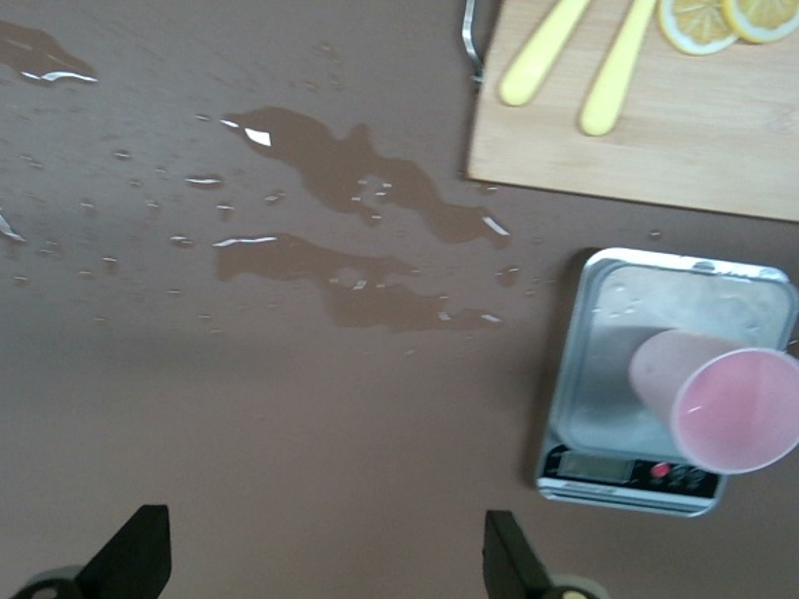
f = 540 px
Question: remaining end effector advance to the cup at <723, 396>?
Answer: Roughly 7.4 inches

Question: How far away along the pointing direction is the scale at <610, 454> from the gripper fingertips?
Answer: Roughly 9.7 inches

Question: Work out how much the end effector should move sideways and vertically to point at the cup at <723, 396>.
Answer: Right 9.8 inches and up 0.3 inches

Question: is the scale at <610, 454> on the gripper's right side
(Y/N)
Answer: Y

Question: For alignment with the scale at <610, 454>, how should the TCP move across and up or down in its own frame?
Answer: Right 8.0 inches and down 2.0 inches

